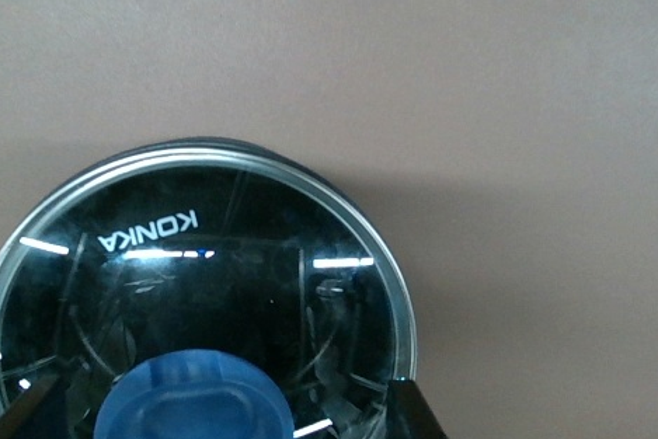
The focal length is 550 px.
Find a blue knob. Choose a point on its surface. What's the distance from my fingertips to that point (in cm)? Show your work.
Where the fingertips would meet: pixel (228, 389), depth ≈ 16.4 cm
Blue knob: pixel (194, 431), depth ≈ 16.5 cm
Forward = object depth − fingertip depth = 16.5 − 16.4 = 0.1 cm
Right of the fingertips ≈ -1.0 cm
Down from the fingertips ≈ 1.3 cm
Total distance = √(forward² + right² + down²) = √(0.1² + (-1.0)² + 1.3²) = 1.6 cm
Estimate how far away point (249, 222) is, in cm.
21.2
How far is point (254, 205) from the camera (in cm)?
21.1
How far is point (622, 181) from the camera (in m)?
0.305
